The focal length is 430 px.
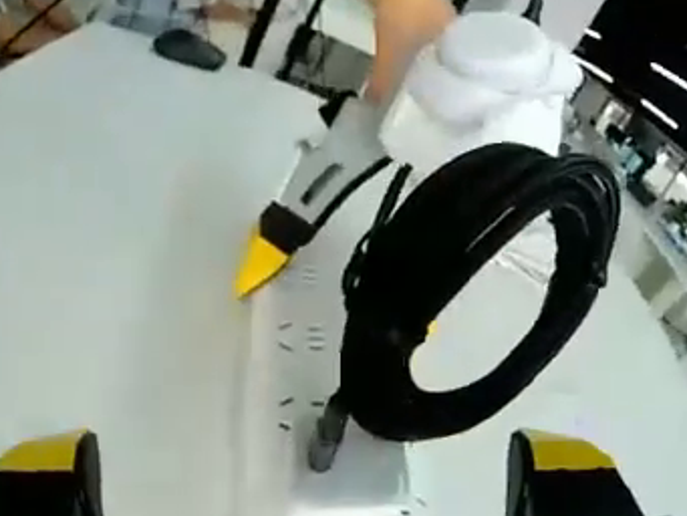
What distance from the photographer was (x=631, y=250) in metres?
2.157

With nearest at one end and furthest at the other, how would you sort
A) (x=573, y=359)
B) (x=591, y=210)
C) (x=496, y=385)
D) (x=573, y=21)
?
1. (x=591, y=210)
2. (x=496, y=385)
3. (x=573, y=359)
4. (x=573, y=21)

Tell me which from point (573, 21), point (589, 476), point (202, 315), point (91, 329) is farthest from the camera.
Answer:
point (573, 21)

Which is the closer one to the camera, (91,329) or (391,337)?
(391,337)

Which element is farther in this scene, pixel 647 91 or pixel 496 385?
pixel 647 91

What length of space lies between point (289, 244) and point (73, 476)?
0.164 m

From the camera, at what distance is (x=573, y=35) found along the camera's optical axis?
146.26 inches

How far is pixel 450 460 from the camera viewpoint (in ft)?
0.788

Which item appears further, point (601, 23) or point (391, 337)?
point (601, 23)

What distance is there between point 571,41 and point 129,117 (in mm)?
4904

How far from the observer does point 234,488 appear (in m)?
0.169

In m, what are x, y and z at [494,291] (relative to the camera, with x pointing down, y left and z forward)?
(0.035, -0.158, 0.425)

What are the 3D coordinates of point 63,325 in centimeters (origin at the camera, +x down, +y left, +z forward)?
(3.5, 14.0, 17.9)

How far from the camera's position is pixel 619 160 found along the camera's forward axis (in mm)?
3653

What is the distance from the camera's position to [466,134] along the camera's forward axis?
134mm

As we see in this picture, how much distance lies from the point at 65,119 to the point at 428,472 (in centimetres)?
37.8

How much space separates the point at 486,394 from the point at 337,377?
0.088m

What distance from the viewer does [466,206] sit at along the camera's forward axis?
8.9 centimetres

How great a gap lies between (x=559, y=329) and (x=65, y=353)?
0.696 ft

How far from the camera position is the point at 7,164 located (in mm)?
225

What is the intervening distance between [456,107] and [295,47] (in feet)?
5.649

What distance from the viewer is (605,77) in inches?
165.89

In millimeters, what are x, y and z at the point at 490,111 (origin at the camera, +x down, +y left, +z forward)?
(-47, -48, 127)
